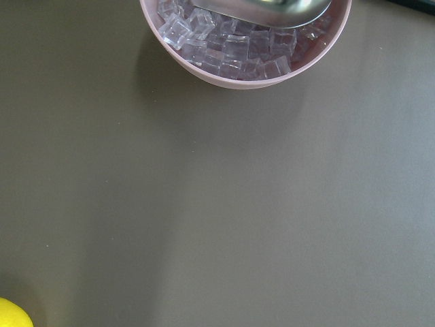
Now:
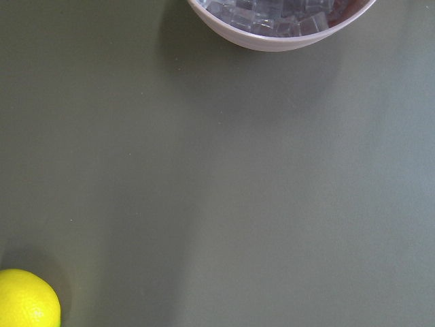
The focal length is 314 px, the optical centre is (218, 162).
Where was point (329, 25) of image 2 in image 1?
[291, 68]
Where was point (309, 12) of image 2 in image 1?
[273, 54]
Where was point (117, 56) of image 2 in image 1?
[96, 88]
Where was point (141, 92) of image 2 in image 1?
[118, 123]
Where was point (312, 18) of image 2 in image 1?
[275, 61]
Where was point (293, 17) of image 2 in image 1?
[259, 59]
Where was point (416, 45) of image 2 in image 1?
[372, 83]
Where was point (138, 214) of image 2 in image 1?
[114, 240]
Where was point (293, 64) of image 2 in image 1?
[261, 98]
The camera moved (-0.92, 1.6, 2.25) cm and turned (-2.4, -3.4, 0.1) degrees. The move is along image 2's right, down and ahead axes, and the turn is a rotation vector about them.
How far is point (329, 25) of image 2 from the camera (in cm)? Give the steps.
In image 1: (291, 68)
Lens distortion: small
Corrected for the turn = (291, 68) rotated by (2.4, 3.4, -0.1) degrees = (312, 52)
Disparity in y = 52 - 25 = 27 px
Pixels from centre = 52 - 162 = -110 px
Depth = (focal length * move down - pixels from centre * move ahead) / disparity = (314 * 1.6 - (-110) * 2.25) / 27 = (502.4 - (-247.5)) / 27 = 749.9 / 27 = 27.8 cm
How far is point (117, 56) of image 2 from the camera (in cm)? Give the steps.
In image 1: (96, 88)
Lens distortion: small
Corrected for the turn = (96, 88) rotated by (2.4, 3.4, -0.1) degrees = (116, 76)
Disparity in y = 76 - 56 = 20 px
Pixels from centre = 76 - 162 = -86 px
Depth = (focal length * move down - pixels from centre * move ahead) / disparity = (314 * 1.6 - (-86) * 2.25) / 20 = (502.4 - (-193.5)) / 20 = 695.9 / 20 = 34.8 cm
